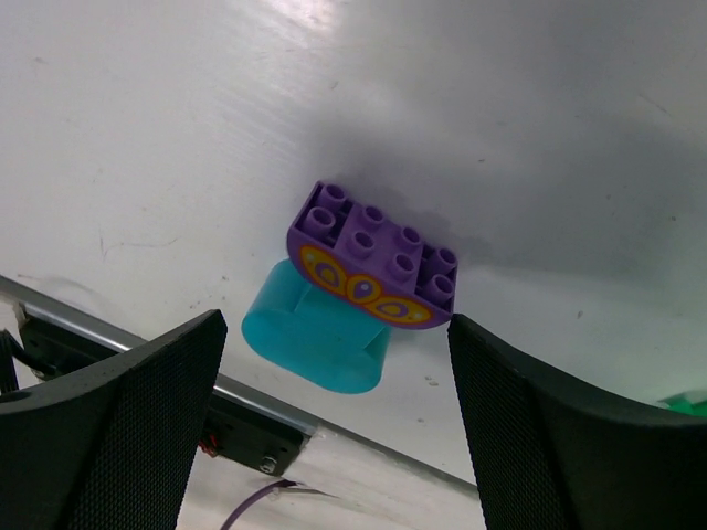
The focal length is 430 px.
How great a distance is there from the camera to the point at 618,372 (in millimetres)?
190

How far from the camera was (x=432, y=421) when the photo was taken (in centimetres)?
25.3

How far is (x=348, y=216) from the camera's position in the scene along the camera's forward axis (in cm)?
15.7

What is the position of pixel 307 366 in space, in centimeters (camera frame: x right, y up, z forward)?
(-1.9, -4.3, 19.0)

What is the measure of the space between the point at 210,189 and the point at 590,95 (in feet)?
0.46

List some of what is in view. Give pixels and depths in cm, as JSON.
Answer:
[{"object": "counter", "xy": [165, 110], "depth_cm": 16.1}]

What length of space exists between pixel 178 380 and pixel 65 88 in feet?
0.43

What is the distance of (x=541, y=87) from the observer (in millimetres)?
124

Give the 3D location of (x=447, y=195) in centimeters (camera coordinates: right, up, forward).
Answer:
(3.4, 2.6, 15.5)

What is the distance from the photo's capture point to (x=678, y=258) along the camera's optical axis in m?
0.15

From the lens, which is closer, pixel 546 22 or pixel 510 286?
pixel 546 22

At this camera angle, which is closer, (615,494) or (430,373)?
(615,494)

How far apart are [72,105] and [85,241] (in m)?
0.08

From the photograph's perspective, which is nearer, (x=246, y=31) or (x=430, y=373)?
(x=246, y=31)

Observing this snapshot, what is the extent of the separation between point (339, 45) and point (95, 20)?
8.6 centimetres

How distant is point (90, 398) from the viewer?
0.07 meters

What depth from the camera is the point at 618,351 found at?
0.599 feet

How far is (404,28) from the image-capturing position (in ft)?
0.40
